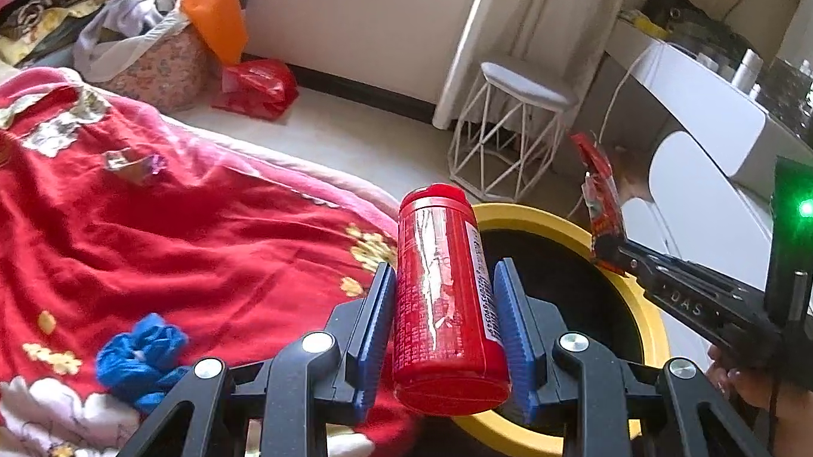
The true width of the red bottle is 2.8 centimetres.
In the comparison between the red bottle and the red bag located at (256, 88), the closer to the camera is the red bottle.
